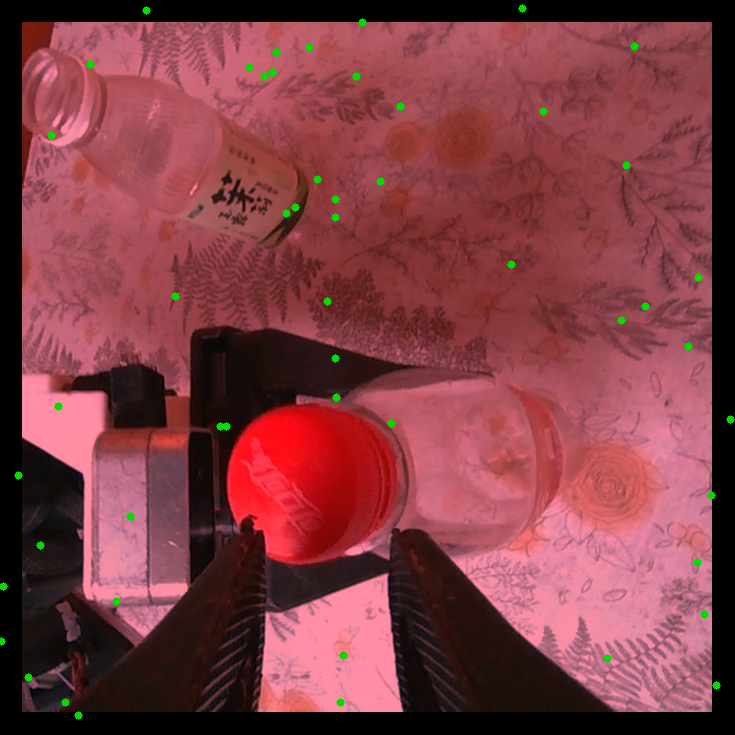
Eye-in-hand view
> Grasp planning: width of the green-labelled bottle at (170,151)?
roughly 2.4 inches
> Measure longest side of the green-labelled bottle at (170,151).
roughly 6.7 inches
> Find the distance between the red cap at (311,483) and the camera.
roughly 4.2 inches
